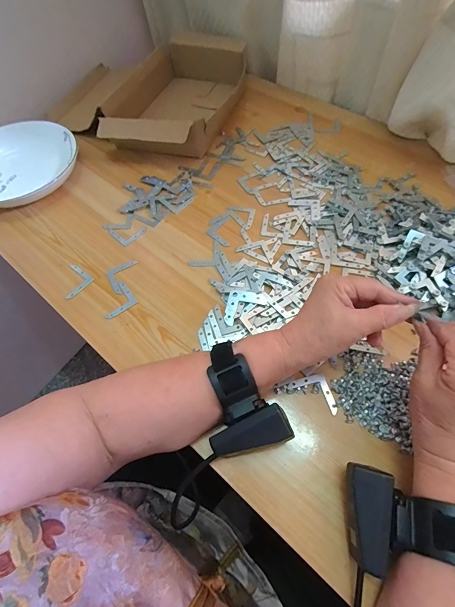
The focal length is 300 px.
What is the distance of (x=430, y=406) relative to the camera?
0.24 m

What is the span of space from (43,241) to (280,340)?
0.37 metres

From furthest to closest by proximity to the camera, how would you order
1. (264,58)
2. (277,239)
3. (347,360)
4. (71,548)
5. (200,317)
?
(264,58) > (277,239) > (200,317) > (347,360) > (71,548)

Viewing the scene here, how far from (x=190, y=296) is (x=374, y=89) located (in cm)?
49.6

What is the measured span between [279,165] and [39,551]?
21.20 inches

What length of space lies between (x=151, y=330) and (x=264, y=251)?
0.598 feet

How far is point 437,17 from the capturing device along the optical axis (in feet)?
1.35

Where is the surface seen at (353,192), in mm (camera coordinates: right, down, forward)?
(193, -170, 467)

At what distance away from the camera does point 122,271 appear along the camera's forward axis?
410mm

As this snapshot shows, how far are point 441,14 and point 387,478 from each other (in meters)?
0.57

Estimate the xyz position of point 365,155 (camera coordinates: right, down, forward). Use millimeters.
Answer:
(237, -253, 522)

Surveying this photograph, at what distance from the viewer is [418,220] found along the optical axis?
402mm

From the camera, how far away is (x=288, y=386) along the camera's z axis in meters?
0.32

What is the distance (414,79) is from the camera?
0.47 m

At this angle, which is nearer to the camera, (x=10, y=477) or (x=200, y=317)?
(x=10, y=477)

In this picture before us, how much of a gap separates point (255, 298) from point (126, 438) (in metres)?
0.20

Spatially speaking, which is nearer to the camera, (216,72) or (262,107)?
(262,107)

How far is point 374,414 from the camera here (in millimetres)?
302

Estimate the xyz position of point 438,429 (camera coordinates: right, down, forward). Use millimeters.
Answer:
(159, 96, 231)

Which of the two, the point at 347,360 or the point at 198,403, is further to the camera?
the point at 347,360

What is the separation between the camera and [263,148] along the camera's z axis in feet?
1.79

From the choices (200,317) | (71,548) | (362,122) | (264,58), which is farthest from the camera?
(264,58)

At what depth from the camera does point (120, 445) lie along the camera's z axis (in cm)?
26.3
